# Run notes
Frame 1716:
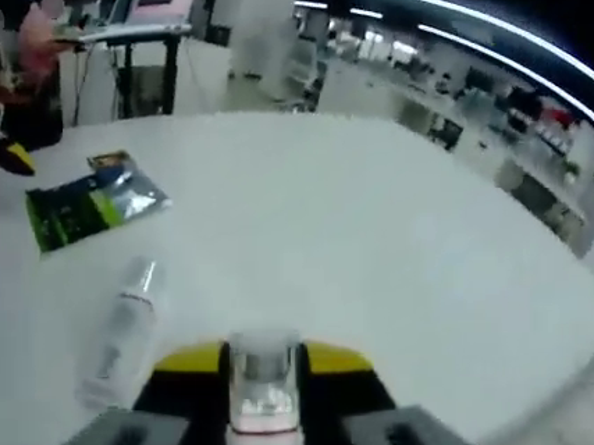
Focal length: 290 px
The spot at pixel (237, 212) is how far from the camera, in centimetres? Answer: 33.2 cm.
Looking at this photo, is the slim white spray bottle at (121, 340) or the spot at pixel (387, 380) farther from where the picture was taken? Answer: The spot at pixel (387, 380).
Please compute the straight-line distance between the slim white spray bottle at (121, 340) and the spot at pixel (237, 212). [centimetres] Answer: 20.7 cm.
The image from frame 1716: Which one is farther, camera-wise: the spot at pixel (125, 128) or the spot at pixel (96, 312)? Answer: The spot at pixel (125, 128).
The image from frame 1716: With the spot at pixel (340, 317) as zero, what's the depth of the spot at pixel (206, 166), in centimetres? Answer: 15.1 cm.
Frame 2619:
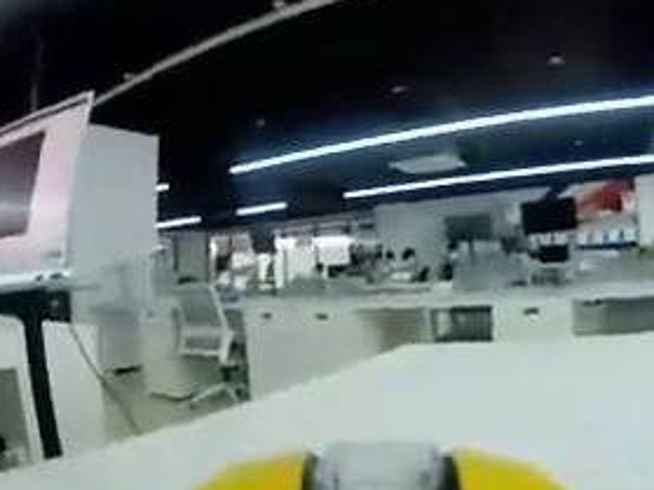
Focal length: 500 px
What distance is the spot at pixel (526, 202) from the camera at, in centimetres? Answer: 473.0 cm.
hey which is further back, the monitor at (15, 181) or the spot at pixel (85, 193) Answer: The spot at pixel (85, 193).
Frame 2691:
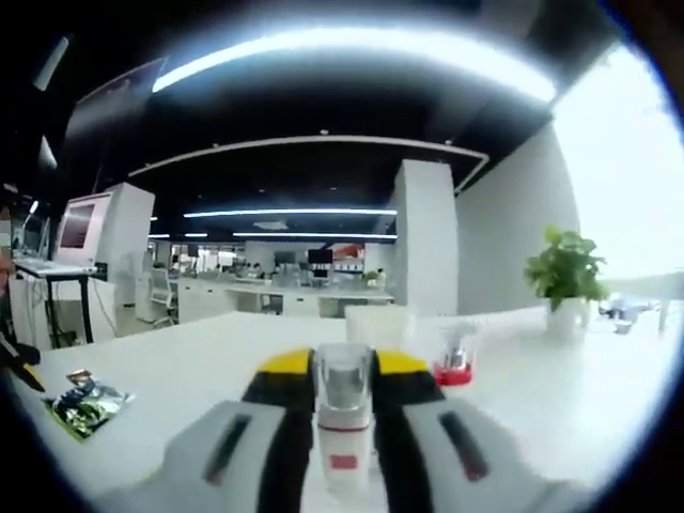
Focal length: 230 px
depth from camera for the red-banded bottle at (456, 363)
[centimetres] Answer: 15.4 cm.
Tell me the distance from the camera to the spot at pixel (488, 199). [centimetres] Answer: 270.6 cm.
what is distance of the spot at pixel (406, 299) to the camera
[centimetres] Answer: 270.8 cm.
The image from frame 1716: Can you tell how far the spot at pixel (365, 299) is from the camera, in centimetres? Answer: 27.5 cm.
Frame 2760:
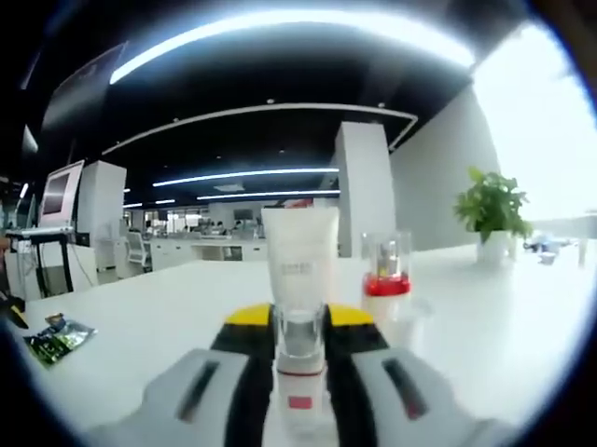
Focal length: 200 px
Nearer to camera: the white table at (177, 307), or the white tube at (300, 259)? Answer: The white tube.
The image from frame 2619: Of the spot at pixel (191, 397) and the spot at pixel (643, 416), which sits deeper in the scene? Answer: The spot at pixel (191, 397).
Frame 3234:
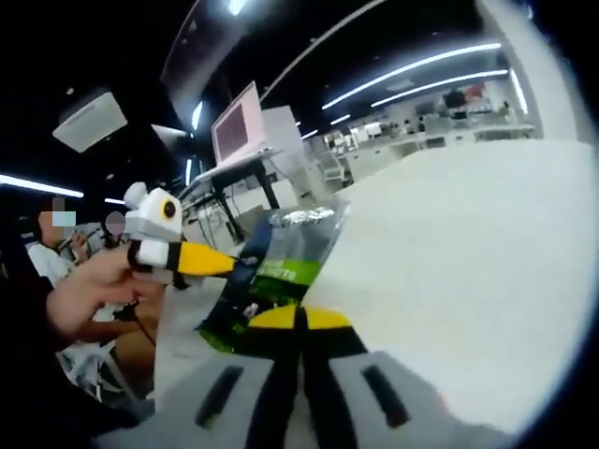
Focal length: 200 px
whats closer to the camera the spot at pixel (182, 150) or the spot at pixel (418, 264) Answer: The spot at pixel (418, 264).
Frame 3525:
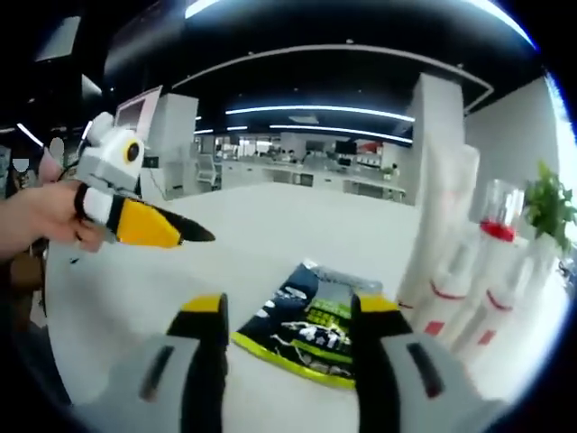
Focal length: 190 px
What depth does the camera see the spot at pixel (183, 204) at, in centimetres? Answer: 53.8 cm.
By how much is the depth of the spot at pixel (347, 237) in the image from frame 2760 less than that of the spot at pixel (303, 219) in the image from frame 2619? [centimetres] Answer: 227.6 cm.
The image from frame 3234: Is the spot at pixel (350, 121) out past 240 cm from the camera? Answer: Yes.
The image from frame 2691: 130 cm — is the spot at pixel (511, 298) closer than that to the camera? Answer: No.
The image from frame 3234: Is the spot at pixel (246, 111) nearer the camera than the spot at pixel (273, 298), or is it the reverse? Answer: The spot at pixel (273, 298).
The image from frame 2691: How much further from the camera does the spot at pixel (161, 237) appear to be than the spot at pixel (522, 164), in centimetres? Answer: 264.6 cm.
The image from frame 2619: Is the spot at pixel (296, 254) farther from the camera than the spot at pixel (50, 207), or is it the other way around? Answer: The spot at pixel (296, 254).
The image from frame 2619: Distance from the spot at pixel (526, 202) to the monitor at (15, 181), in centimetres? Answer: 481.3 cm.
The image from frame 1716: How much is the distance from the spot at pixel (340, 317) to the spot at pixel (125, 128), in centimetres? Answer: 47.6 cm.
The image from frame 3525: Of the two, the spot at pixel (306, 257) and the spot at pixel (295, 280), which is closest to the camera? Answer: The spot at pixel (295, 280).
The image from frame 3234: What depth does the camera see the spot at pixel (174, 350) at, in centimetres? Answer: 13.9 cm.
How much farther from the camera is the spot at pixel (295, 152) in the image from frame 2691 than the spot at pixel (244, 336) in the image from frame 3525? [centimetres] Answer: 281.8 cm.
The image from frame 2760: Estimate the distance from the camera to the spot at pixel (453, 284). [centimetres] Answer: 39.0 cm.
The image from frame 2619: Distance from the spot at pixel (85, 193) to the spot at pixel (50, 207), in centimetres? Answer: 427.0 cm.
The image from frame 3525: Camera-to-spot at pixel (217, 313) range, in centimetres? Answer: 8.3 cm.
